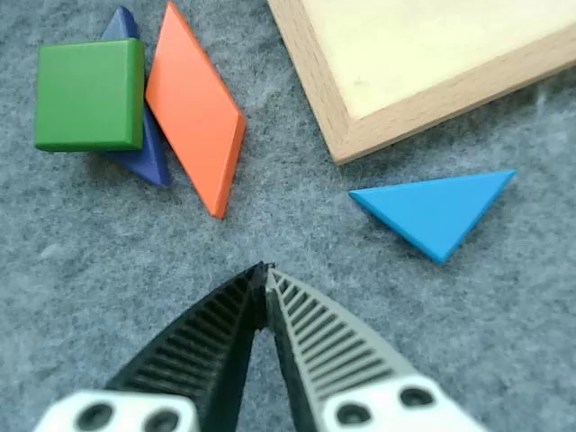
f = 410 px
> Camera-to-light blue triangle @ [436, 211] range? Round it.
About 0.11 m.
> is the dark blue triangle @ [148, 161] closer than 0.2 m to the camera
Yes.
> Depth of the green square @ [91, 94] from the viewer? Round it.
About 0.13 m.
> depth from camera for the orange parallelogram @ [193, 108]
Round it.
About 0.13 m.
